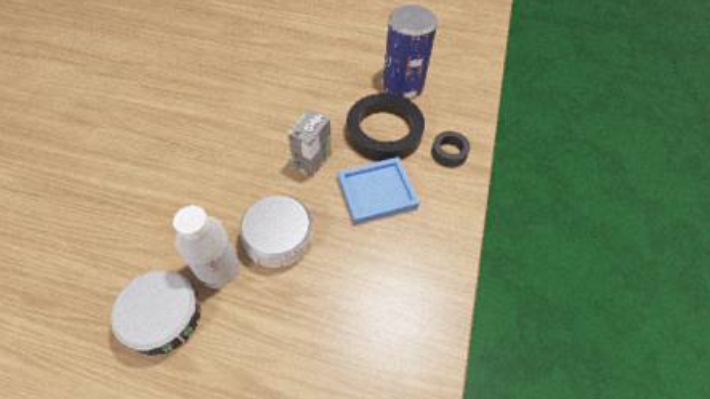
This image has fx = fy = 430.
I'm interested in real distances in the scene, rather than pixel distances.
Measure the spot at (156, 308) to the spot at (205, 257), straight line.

Approx. 81 millimeters.

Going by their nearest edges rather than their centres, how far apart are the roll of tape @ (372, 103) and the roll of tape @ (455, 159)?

Approx. 17 millimeters.

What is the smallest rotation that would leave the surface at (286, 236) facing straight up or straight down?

Approx. 0°.

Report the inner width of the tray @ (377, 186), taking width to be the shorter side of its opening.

Approx. 63 millimeters.

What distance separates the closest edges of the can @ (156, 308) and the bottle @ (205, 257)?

Approx. 10 millimeters.

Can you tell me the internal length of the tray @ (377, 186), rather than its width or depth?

Approx. 73 millimeters.

